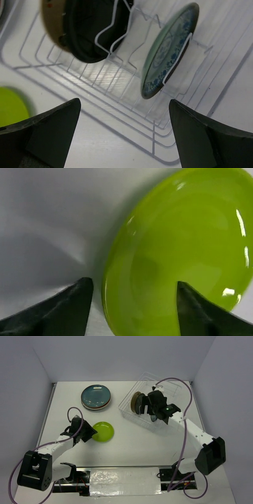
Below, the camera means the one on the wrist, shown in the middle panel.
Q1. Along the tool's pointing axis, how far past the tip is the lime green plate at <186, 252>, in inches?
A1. 1.4

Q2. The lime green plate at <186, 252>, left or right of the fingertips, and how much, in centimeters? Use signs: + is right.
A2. 3.9

